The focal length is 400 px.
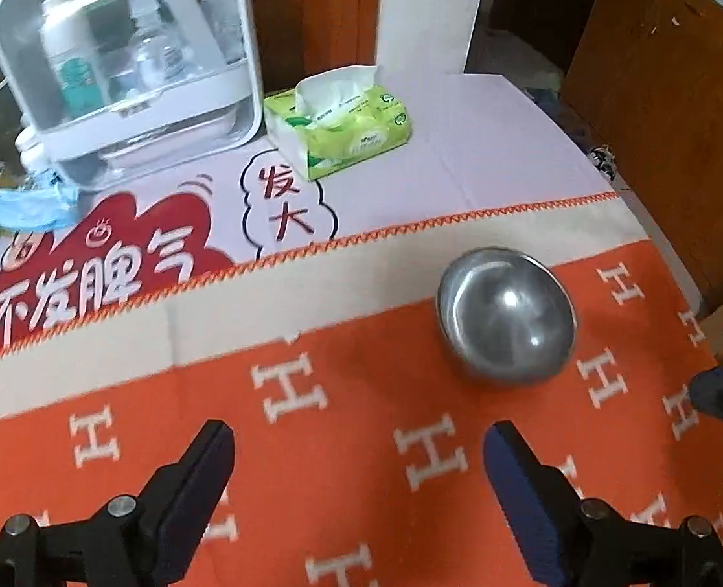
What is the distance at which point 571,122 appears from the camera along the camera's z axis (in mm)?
1718

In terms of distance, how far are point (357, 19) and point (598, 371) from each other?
1.673ft

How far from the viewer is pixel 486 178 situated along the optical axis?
0.422 meters

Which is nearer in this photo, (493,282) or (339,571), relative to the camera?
(339,571)

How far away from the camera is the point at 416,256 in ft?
1.177

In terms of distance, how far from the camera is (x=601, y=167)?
152.2 cm

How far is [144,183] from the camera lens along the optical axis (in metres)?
0.402

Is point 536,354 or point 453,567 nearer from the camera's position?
point 453,567

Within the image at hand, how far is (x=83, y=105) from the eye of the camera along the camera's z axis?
315 mm

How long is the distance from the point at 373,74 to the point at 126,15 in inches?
10.76

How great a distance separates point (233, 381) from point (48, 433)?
0.184 meters

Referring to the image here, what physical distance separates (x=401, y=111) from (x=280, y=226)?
180mm

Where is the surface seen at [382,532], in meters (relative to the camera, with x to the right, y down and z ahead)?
(0.015, 0.164, 0.240)

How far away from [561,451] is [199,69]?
476 millimetres

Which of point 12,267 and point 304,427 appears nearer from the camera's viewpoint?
point 304,427

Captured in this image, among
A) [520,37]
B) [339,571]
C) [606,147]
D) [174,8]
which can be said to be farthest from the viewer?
[520,37]

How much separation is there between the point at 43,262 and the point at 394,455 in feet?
1.370

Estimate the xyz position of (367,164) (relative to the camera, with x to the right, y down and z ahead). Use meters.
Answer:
(0.006, -0.142, 0.423)

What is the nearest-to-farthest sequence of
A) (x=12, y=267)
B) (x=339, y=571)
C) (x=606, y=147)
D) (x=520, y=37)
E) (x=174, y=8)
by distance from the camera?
(x=339, y=571), (x=174, y=8), (x=12, y=267), (x=606, y=147), (x=520, y=37)

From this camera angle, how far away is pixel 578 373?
1.006ft

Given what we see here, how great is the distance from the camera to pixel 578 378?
30.4cm

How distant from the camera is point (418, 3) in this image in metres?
0.447

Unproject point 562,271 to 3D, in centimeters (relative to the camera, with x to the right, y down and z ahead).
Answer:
(19.9, -2.4, 36.1)
